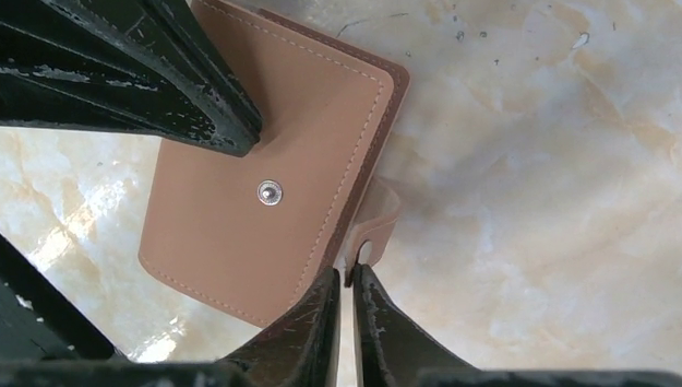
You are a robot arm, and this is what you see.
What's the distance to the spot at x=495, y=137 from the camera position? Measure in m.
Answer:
approx. 0.169 m
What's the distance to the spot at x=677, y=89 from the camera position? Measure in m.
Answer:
approx. 0.153 m
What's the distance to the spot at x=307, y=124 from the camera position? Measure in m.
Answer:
approx. 0.150 m
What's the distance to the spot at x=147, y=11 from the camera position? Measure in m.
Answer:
approx. 0.108 m
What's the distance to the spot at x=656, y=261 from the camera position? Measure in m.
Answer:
approx. 0.173 m
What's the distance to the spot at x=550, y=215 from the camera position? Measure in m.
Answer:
approx. 0.175 m
